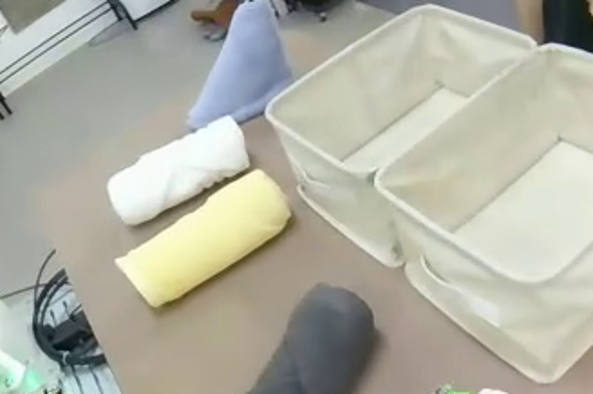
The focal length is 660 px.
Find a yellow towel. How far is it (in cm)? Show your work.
Pixel: (243, 215)
Edges: (137, 288), (280, 190)
Size in the image = √((280 − 137)² + (288 − 190)²) = 173 px
Real size ≈ 21.2 cm
Depth = focal length × real size ÷ size in the image = 660 × 21.2 ÷ 173 = 80.9 cm
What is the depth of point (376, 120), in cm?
87.8
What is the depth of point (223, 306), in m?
0.788
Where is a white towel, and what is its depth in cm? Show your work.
Pixel: (194, 161)
Edges: (112, 205), (243, 137)
Size in the image = √((243 − 112)² + (205 − 137)²) = 148 px
Real size ≈ 21.4 cm
Depth = focal length × real size ÷ size in the image = 660 × 21.4 ÷ 148 = 95.4 cm
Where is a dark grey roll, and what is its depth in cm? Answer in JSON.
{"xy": [306, 382], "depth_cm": 57.8}
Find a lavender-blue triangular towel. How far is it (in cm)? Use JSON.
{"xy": [250, 71], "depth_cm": 100.9}
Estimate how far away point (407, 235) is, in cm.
63.1
